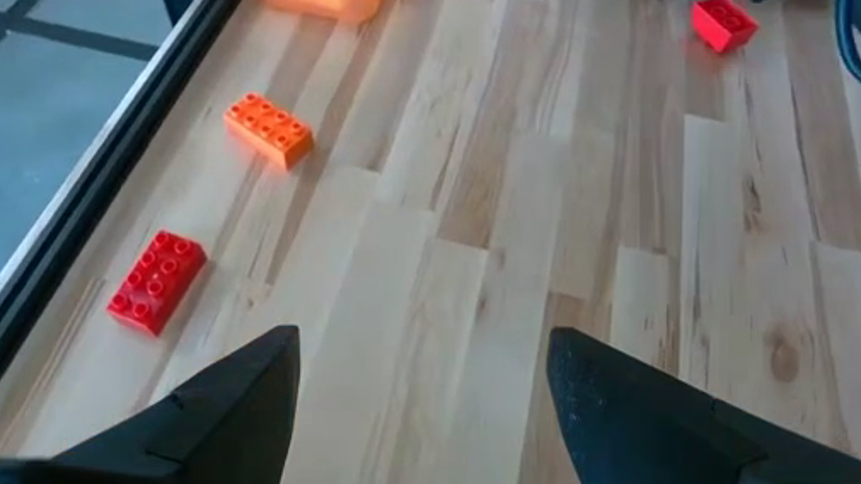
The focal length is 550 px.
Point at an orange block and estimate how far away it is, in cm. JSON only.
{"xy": [265, 125], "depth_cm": 41.0}
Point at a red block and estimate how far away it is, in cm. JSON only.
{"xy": [144, 304], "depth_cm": 34.0}
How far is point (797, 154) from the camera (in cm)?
42.5
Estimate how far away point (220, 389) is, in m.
0.077
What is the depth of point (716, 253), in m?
0.381
